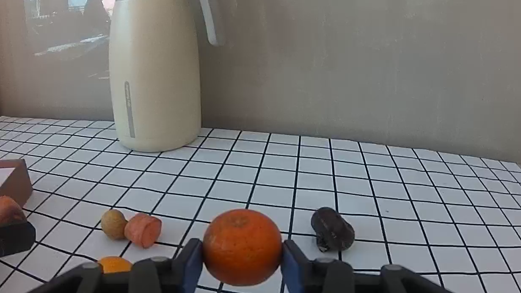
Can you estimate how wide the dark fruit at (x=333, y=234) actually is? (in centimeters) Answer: ~3.0 centimeters
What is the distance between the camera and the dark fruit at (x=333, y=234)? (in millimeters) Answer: ~245 millimeters
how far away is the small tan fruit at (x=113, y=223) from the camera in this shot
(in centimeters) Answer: ~26.4 centimeters
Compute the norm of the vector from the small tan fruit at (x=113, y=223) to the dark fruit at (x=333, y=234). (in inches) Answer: ~7.5 inches
